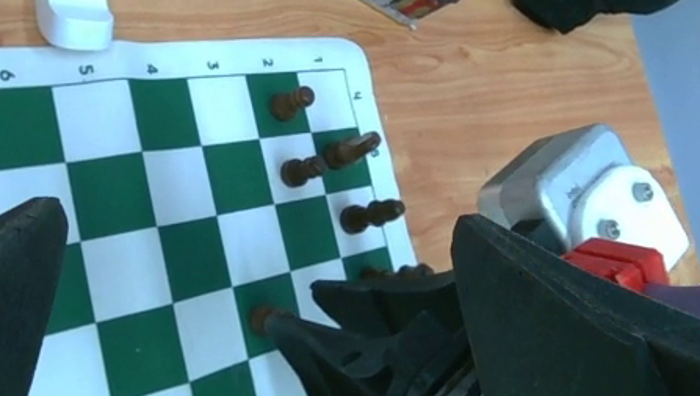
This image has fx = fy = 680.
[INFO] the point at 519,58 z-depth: 54.7 cm
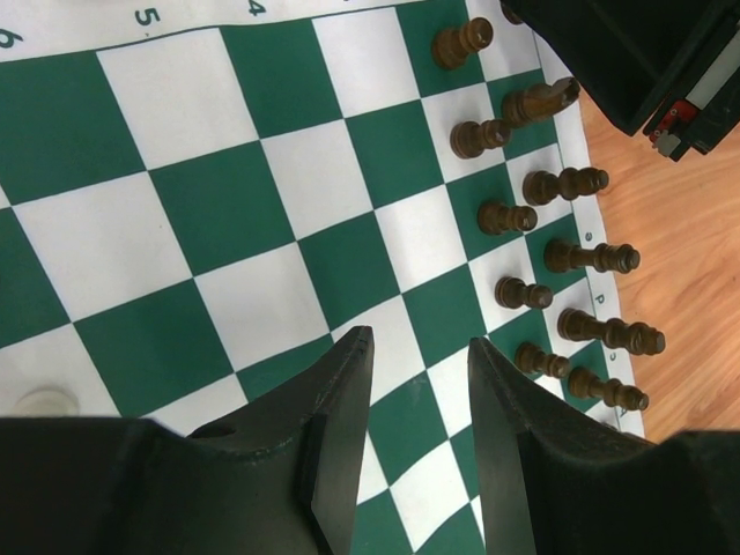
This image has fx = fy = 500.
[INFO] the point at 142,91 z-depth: 16.5 cm
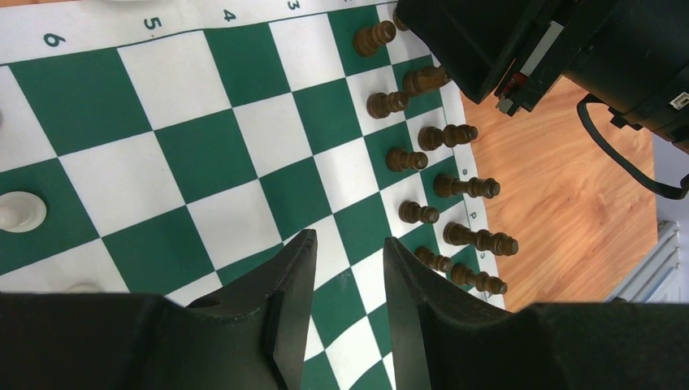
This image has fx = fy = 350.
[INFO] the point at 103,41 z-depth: 14.7 cm
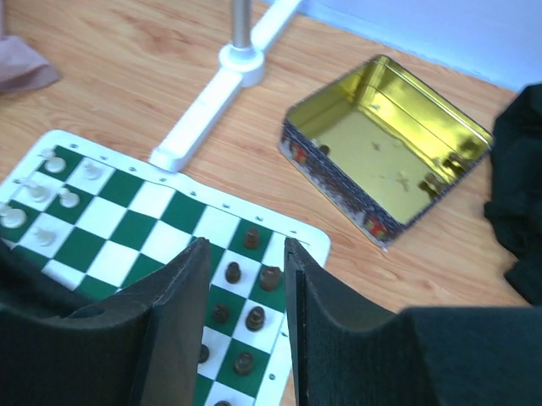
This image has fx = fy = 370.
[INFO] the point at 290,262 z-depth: 11.4 cm
